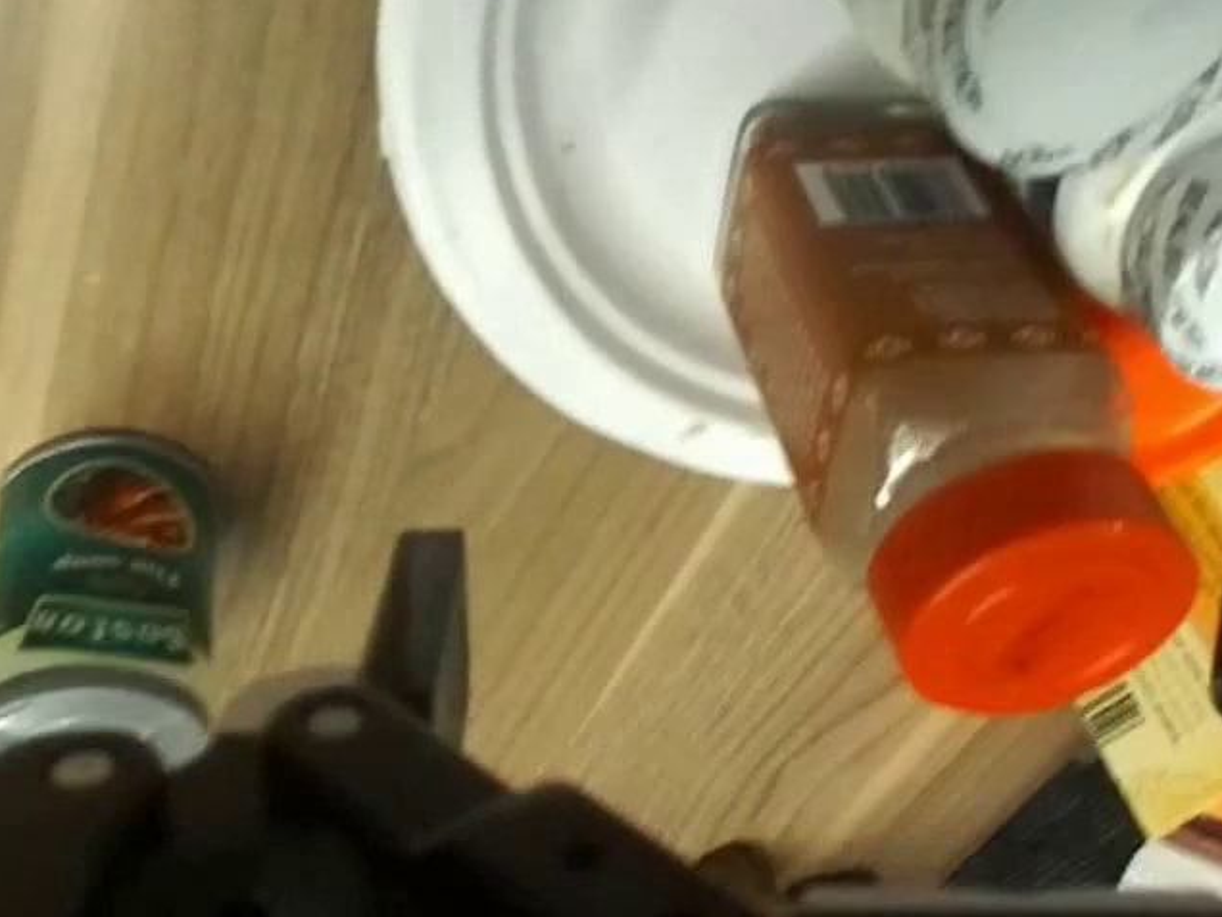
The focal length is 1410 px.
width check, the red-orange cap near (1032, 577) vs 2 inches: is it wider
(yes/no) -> no
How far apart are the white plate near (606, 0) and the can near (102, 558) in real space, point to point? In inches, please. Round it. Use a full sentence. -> Taking depth into account, the white plate near (606, 0) and the can near (102, 558) are 5 inches apart.
